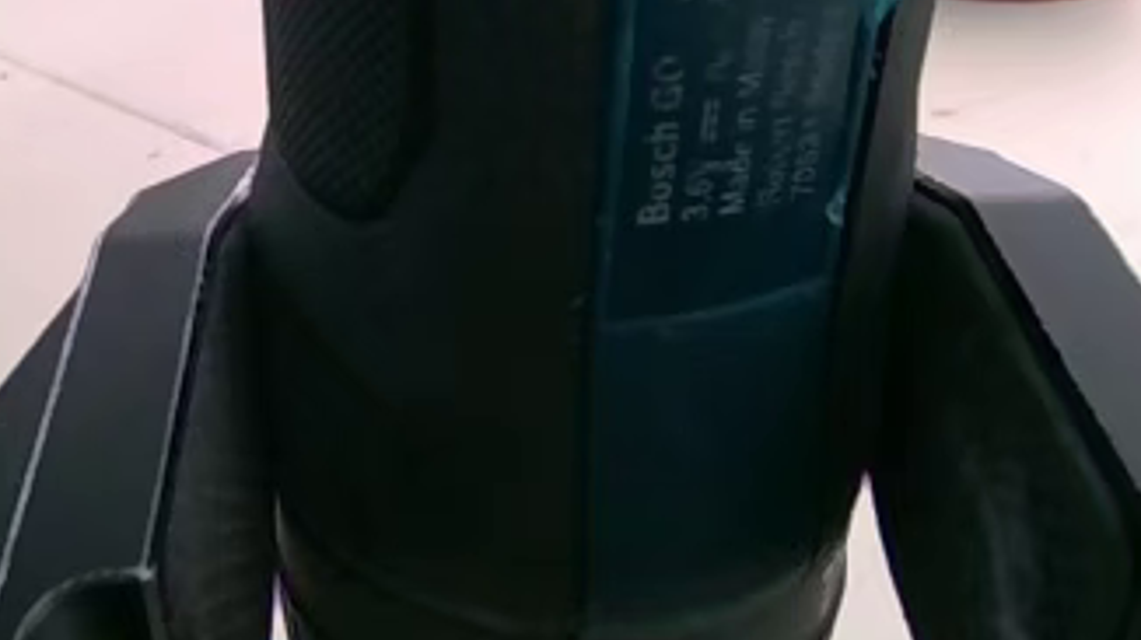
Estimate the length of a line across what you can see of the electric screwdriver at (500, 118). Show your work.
Real span ≈ 3.4 cm
Edge pixels: (271, 118), (911, 118)
Span in pixels = 911 − 271 = 640 px
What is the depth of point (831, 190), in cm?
6.7
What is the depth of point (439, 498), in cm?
7.3
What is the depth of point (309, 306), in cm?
7.6
